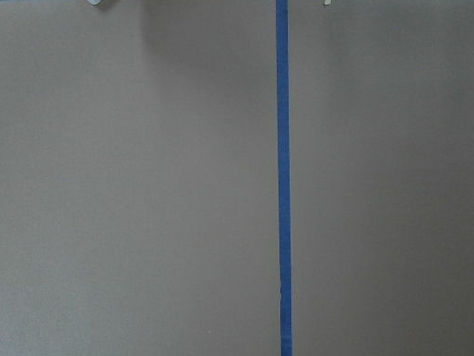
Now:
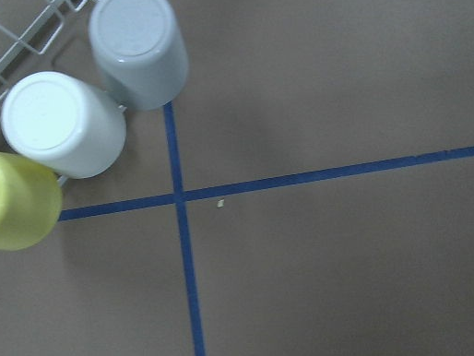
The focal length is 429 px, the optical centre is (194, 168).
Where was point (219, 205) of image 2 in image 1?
[326, 2]
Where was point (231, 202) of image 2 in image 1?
[339, 1]
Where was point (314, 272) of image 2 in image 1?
[418, 92]
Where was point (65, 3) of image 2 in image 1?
out of view
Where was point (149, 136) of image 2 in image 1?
out of view
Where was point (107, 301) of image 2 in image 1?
[186, 94]
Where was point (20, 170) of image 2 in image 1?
out of view
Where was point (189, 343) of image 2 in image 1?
[271, 150]
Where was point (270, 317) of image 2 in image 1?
[362, 134]
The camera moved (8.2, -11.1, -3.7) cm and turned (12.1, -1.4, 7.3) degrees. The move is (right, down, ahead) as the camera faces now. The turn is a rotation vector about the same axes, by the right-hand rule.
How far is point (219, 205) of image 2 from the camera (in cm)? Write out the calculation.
In image 1: (326, 2)
Lens distortion: small
With the camera's turn undone = (326, 2) rotated by (-12.1, 1.4, -7.3) degrees = (314, 84)
Shift in y = 84 - 205 = -121 px
Pixels from centre = 84 - 168 = -84 px
Depth = (focal length * move down - pixels from centre * move ahead) / shift = (429 * (-11.1) - (-84) * (-3.7)) / (-121) = (-4761.9 - 310.8) / (-121) = -5072.7 / (-121) = 41.9 cm
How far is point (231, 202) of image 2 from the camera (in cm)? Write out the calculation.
In image 1: (339, 1)
Lens distortion: small
With the camera's turn undone = (339, 1) rotated by (-12.1, 1.4, -7.3) degrees = (326, 81)
Shift in y = 81 - 202 = -121 px
Pixels from centre = 81 - 168 = -87 px
Depth = (focal length * move down - pixels from centre * move ahead) / shift = (429 * (-11.1) - (-87) * (-3.7)) / (-121) = (-4761.9 - 321.9) / (-121) = -5083.8 / (-121) = 42.0 cm
